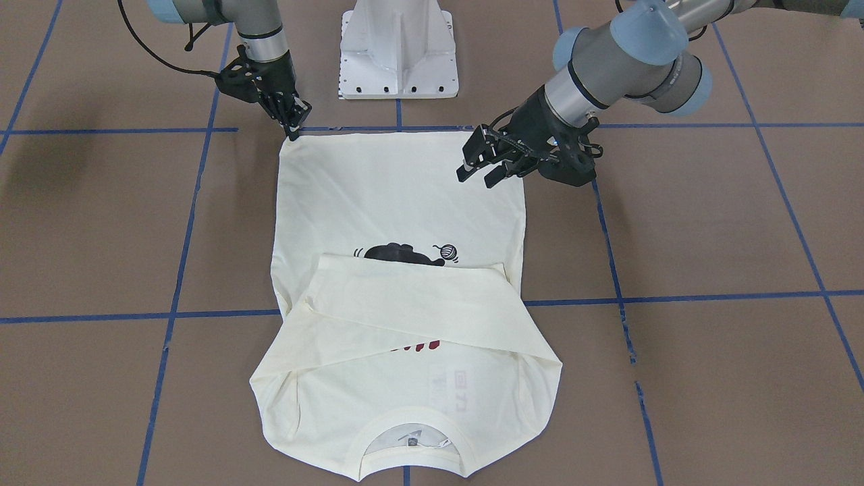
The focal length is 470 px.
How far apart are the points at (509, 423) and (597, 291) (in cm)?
29.5
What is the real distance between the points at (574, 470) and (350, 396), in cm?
37.5
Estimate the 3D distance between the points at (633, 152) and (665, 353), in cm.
43.3
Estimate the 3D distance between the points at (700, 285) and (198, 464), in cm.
92.0
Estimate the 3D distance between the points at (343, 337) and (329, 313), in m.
0.049
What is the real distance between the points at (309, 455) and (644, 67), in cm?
70.3
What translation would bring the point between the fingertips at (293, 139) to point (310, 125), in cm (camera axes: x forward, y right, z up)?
2.5, 2.7, 3.4
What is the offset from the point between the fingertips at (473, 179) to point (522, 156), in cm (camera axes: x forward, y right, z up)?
-6.4, 6.4, 2.4
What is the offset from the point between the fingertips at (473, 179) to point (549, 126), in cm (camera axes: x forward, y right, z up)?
-13.9, 8.4, 4.6
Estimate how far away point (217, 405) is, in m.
0.752
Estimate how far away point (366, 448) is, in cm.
72.9
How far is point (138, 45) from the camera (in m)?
1.062
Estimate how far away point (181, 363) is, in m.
0.778
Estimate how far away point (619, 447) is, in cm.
74.9
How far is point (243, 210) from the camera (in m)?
0.897
